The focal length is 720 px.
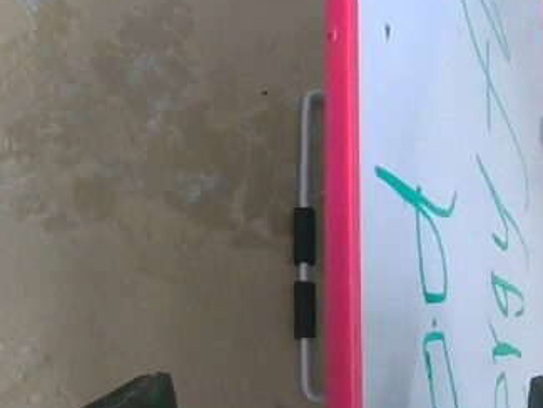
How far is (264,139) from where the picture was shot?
35.1 centimetres

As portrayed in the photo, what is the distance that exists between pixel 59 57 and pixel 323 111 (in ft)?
0.405

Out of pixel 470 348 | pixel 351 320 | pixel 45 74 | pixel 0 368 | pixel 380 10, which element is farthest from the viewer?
pixel 45 74

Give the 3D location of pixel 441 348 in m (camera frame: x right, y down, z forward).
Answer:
(0.045, 0.038, 0.184)

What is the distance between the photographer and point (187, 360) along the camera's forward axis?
0.307 meters

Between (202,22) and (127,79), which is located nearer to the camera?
(127,79)

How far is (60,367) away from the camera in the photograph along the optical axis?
0.287 metres

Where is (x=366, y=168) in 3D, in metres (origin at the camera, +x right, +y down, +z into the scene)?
(0.021, -0.008, 0.155)

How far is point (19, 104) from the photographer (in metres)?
0.308

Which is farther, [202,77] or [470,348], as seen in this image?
[202,77]

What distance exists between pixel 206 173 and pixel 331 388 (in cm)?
20.5

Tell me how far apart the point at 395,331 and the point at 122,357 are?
0.550ft

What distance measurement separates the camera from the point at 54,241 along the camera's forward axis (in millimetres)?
299

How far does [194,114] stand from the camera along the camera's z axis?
34.0 centimetres

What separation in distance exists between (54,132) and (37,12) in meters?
0.052

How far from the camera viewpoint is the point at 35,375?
0.926 ft

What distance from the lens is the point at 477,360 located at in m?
0.213

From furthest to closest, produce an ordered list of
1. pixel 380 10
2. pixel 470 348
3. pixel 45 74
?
pixel 45 74, pixel 470 348, pixel 380 10

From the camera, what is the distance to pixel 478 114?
0.246m

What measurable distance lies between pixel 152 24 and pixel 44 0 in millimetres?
45

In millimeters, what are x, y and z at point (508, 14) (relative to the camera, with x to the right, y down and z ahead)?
(105, -84, 313)

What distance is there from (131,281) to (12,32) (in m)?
0.110

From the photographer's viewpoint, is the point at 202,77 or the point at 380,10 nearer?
the point at 380,10
